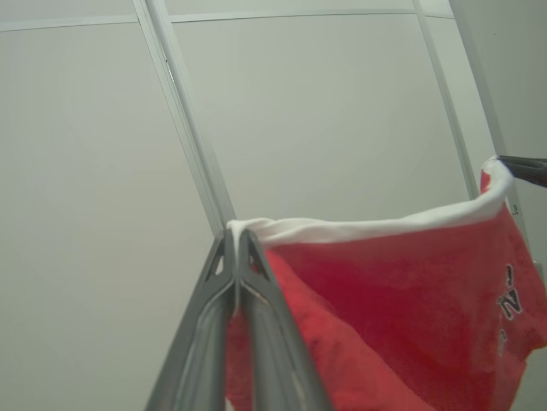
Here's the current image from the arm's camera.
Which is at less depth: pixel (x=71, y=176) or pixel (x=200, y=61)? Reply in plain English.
Should be pixel (x=71, y=176).
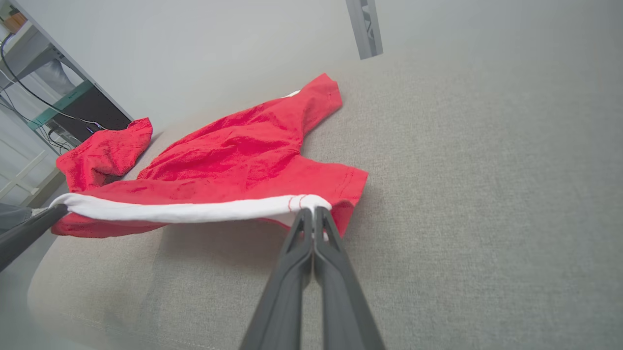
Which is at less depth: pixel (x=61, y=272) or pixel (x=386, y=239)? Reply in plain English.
Should be pixel (x=386, y=239).
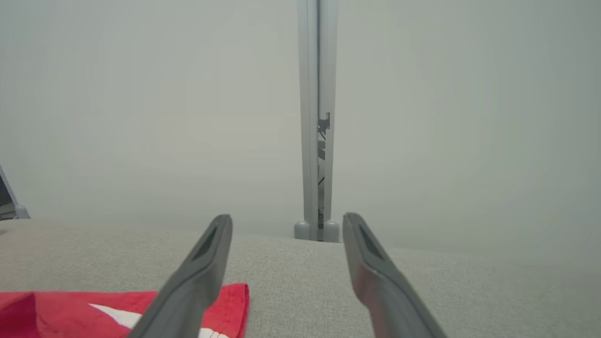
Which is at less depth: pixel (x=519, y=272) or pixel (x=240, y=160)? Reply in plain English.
Should be pixel (x=519, y=272).
